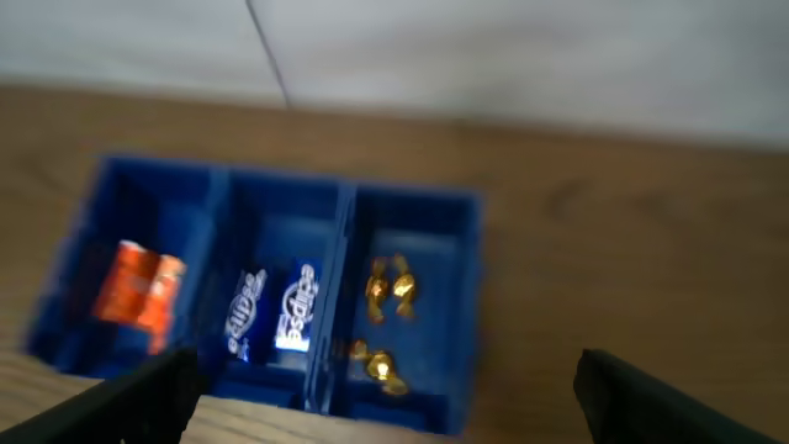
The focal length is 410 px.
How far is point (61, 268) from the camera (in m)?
0.282
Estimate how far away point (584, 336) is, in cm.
33.9
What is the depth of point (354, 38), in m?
0.321
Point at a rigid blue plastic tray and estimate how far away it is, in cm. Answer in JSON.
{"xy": [237, 220], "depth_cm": 31.9}
